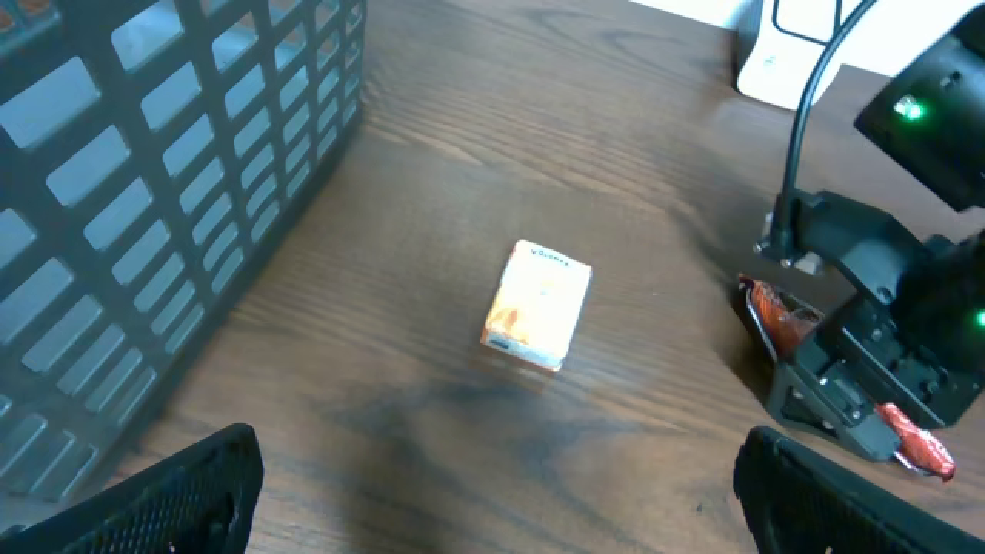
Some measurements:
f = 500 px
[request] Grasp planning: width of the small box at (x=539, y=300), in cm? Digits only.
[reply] 5.2
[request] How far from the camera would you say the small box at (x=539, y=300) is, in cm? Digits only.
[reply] 31.1
